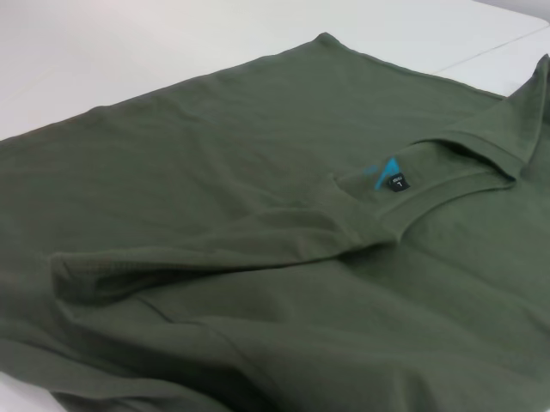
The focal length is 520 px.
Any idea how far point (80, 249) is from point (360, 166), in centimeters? 22.1 centimetres
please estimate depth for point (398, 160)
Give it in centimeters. 41.9 centimetres
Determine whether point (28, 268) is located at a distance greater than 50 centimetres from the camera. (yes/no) no
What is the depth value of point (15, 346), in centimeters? 26.9 centimetres
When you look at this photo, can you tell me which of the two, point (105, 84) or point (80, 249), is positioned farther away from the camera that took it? point (105, 84)
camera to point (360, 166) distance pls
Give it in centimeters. 42.1 centimetres
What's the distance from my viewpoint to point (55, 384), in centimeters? 25.1 centimetres
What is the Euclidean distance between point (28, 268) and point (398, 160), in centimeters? 27.7 centimetres
